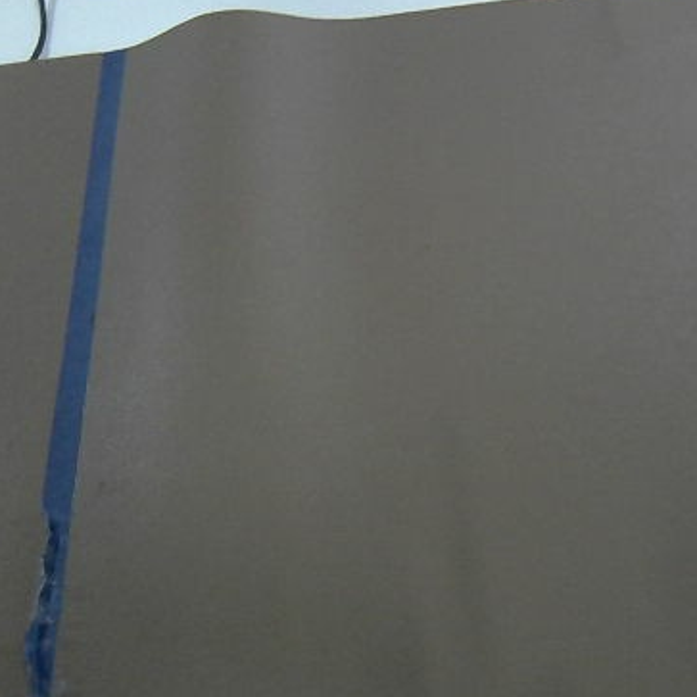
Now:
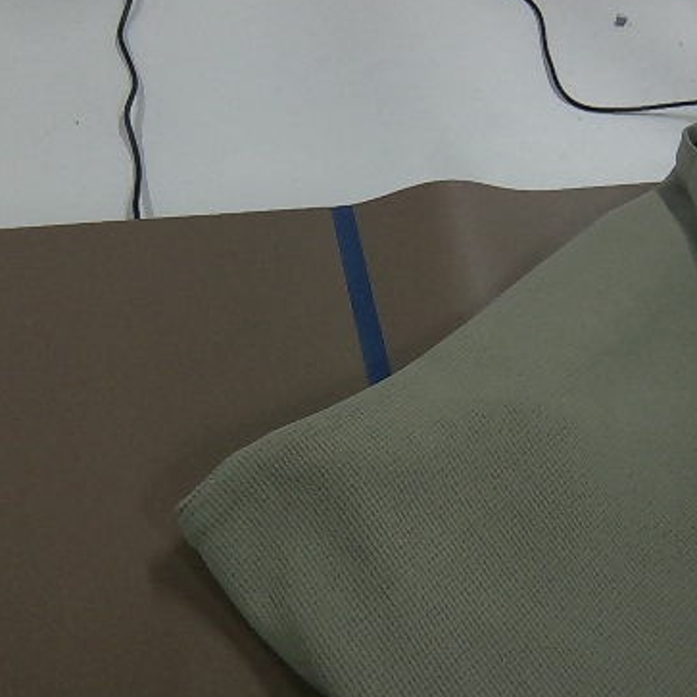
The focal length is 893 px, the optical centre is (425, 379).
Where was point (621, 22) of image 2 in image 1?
out of view
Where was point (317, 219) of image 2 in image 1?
[85, 65]
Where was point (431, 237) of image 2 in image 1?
[202, 79]
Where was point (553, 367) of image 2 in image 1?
[296, 228]
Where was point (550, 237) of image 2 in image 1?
[350, 74]
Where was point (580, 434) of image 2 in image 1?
[302, 308]
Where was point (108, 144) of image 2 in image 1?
[21, 13]
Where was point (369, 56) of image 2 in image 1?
out of view
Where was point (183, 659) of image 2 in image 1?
out of view
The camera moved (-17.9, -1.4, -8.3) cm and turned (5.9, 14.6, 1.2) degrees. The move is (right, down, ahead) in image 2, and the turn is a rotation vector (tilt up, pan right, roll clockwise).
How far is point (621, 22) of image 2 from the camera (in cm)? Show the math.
Same point in image 1: out of view, so can't triangulate
Depth ≈ 70.3 cm
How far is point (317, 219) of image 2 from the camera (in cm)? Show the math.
Same point in image 1: (85, 65)
Lens distortion: small
Corrected for the turn = (85, 65) rotated by (-5.9, -14.6, -1.2) degrees = (-200, 139)
Parallax in x = -200 - 317 = -517 px
Pixels from centre = -200 - 425 = -625 px
Depth = (focal length * move right - pixels from centre * move ahead) / parallax = (893 * (-17.9) - (-625) * (-8.3)) / (-517) = (-15984.7 - 5187.5) / (-517) = -21172.2 / (-517) = 41.0 cm
